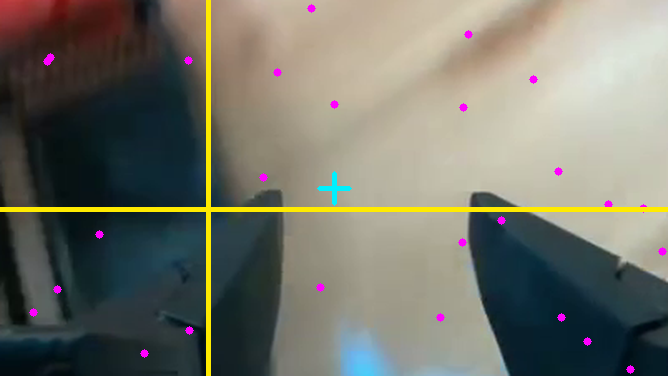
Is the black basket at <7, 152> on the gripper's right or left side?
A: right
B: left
B
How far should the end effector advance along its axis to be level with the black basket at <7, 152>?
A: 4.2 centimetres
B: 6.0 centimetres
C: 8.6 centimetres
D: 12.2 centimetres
D
